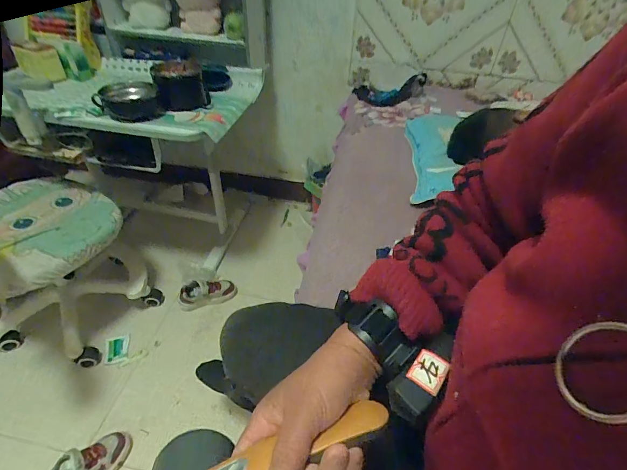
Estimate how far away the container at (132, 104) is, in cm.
96.8
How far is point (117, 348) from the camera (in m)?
1.154
